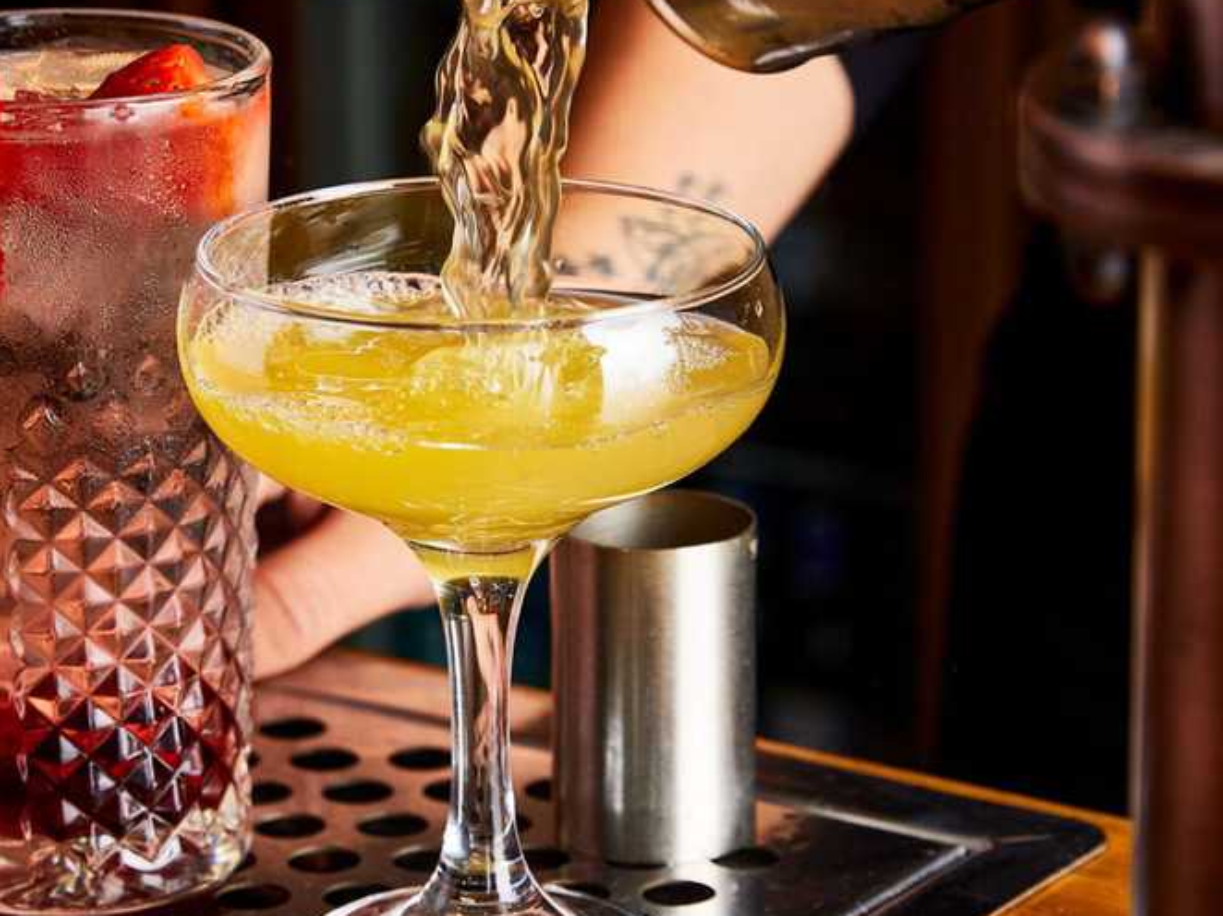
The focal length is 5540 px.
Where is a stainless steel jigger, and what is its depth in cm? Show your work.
Location: (656, 678)
Edge pixels: (651, 863), (662, 490)
Span in the image = sqrt((662 - 651)**2 + (863 - 490)**2) = 373 px
Actual span ~ 6.8 cm
Depth = focal length * actual span / span in the image = 5540 * 6.8 / 373 = 101.0 cm
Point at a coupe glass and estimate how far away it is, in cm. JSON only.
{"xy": [477, 521], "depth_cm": 95.3}
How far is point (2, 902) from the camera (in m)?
1.00
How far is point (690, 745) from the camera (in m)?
1.01
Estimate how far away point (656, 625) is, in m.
1.00
